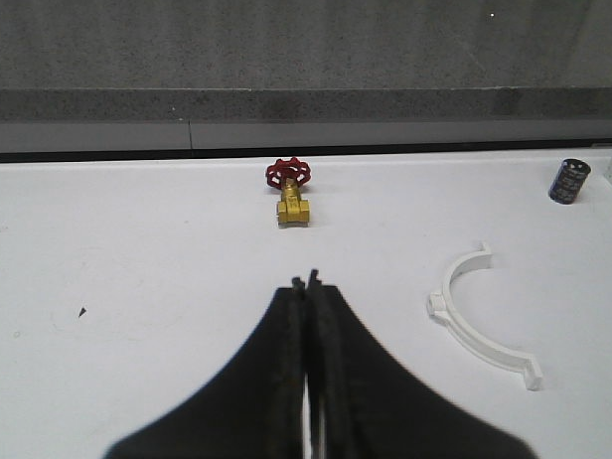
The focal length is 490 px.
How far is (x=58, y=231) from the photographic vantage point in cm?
50.8

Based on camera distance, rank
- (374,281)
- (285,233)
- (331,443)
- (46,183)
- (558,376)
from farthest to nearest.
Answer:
(46,183)
(285,233)
(374,281)
(558,376)
(331,443)

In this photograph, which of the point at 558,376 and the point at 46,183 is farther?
the point at 46,183

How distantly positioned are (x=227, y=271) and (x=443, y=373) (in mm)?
218

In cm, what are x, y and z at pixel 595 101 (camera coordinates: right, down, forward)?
(36.8, -16.3, 61.9)

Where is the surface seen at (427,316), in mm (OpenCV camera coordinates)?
(111, 79, 452)

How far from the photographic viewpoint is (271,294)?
1.518ft

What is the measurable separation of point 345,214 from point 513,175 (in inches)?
9.21

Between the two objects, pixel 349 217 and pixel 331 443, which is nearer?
pixel 331 443

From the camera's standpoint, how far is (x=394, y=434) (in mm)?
63

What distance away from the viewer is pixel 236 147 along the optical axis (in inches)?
24.38

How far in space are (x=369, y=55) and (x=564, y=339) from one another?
0.412 metres

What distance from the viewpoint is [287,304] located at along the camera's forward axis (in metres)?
0.114

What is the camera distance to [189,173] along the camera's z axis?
1.948 ft

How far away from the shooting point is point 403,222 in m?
0.547

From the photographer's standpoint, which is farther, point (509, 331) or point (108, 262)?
point (108, 262)

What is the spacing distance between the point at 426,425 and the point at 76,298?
44.3cm

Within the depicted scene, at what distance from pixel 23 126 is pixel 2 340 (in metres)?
0.270

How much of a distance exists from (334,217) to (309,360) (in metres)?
0.436

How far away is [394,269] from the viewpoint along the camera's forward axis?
49.3 cm

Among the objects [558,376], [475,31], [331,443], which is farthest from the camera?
[475,31]

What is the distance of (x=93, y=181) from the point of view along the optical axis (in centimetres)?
57.2

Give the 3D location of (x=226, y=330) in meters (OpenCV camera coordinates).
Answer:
(-0.070, 0.088, 0.431)
